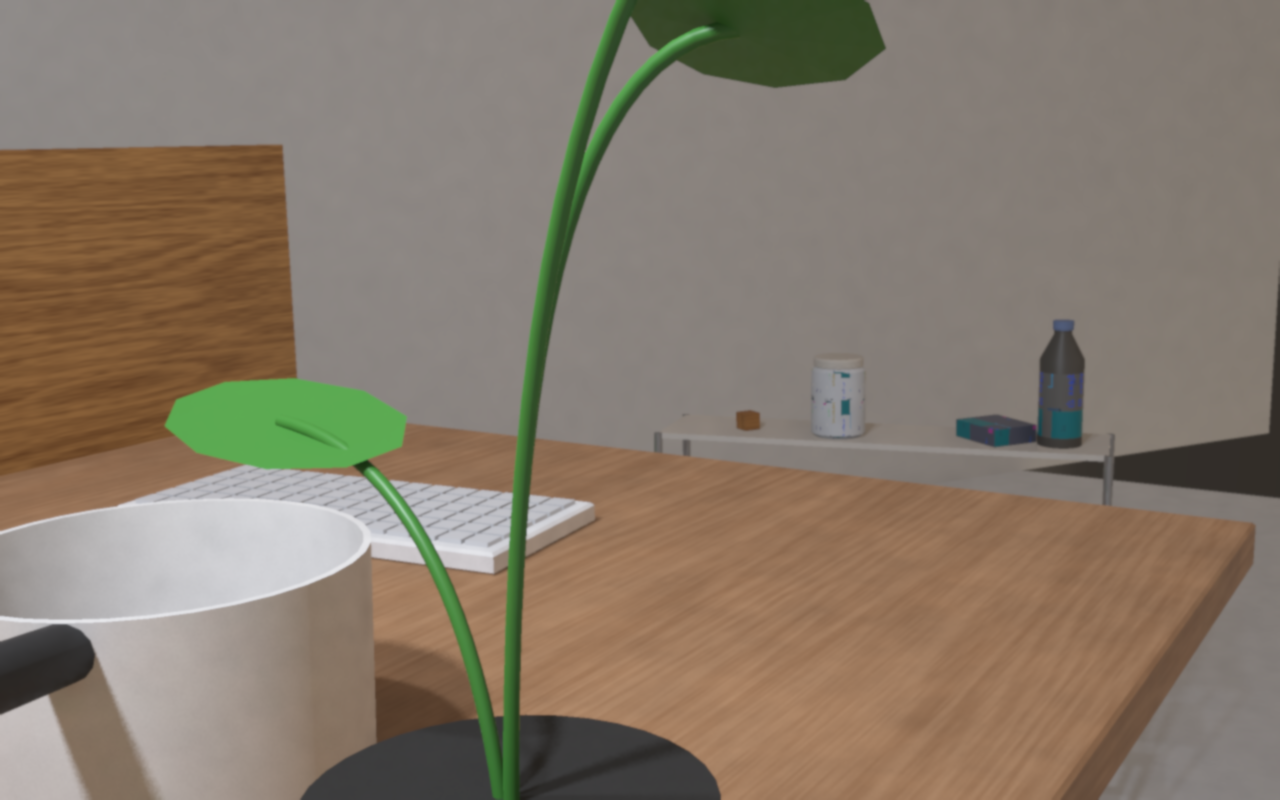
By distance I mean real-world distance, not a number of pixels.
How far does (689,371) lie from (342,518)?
3.650 meters

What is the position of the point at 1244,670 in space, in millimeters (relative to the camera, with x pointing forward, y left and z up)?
(3067, -1301, -582)

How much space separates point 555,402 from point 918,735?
11.440 feet

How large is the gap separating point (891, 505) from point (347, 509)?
1.217 feet

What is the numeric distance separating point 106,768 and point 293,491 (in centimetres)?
49.8

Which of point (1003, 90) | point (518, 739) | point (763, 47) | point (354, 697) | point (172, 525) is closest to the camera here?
point (763, 47)

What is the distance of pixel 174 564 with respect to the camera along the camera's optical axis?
654 millimetres

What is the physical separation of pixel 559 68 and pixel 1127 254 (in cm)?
221.9

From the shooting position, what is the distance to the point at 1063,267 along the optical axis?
4.843 metres

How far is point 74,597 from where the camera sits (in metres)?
0.634

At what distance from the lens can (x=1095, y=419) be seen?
5.017 metres

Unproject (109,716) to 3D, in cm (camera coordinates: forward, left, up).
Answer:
(49.6, 18.4, -11.0)

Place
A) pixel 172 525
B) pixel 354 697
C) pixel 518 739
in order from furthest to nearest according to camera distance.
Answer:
1. pixel 172 525
2. pixel 354 697
3. pixel 518 739

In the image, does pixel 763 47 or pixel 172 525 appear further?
pixel 172 525

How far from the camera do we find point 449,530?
88.9 centimetres

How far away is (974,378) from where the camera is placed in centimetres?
474.6

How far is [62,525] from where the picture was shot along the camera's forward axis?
2.056 ft

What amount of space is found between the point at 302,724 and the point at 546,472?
0.580m

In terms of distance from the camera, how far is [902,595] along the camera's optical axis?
0.798 m

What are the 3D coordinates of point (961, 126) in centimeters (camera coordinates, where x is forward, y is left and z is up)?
(456.2, -102.9, 87.5)

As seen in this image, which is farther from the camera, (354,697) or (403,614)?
(403,614)

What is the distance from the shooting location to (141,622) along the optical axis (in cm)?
49.1

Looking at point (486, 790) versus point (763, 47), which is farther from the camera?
point (486, 790)
